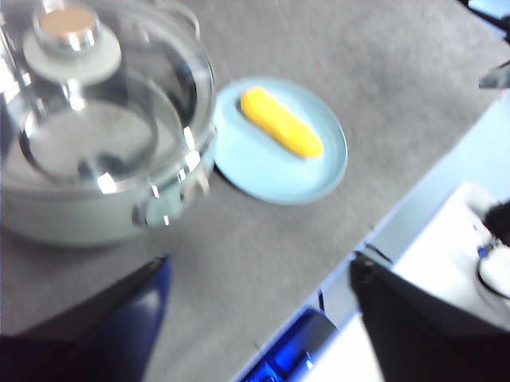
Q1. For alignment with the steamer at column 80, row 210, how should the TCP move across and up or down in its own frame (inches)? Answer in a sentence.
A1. Aligning the claw with the steamer at column 80, row 210 in the gripper's frame takes 5.6 inches left and 1.7 inches down.

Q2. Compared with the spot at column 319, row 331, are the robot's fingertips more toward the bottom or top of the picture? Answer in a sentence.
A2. The robot's fingertips are nearer the top of the picture than the spot at column 319, row 331.

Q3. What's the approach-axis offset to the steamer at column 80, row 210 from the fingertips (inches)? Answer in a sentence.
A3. Measured along the approach axis, the fingertips are short of the steamer at column 80, row 210 by 5.9 inches.

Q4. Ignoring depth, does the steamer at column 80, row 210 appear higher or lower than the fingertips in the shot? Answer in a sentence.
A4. The steamer at column 80, row 210 is higher in the shot.

